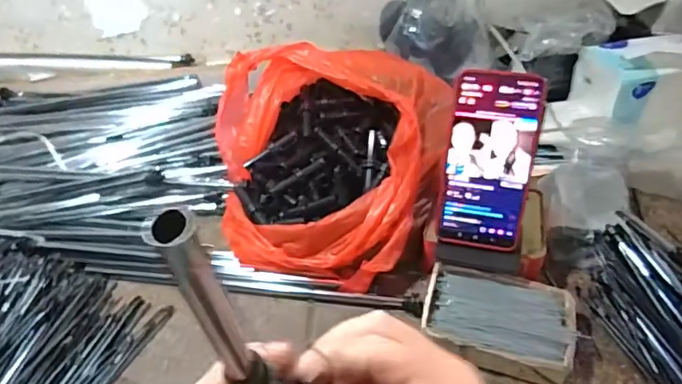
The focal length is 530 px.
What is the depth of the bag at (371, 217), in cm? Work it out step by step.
Opposite edges: (345, 49), (345, 291)
True size across the line of sight ≈ 27.0 cm
Apparent size = 291 − 49 = 242 px
Distance from the camera = focal length × true size ÷ apparent size = 530 × 27.0 ÷ 242 = 59.1 cm
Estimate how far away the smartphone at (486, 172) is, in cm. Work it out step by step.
Opposite edges: (504, 71), (479, 248)
True size across the line of sight ≈ 16.6 cm
Apparent size = √((504 − 479)² + (248 − 71)²) = 179 px
Distance from the camera = focal length × true size ÷ apparent size = 530 × 16.6 ÷ 179 = 49.2 cm
